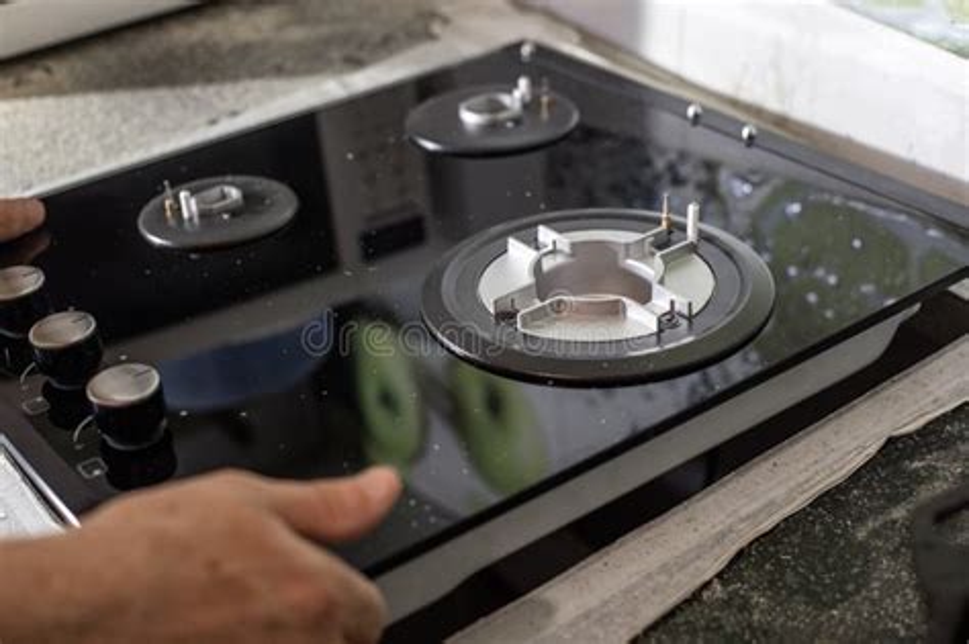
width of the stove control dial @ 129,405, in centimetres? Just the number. 4.2
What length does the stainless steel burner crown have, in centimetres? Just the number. 12.3
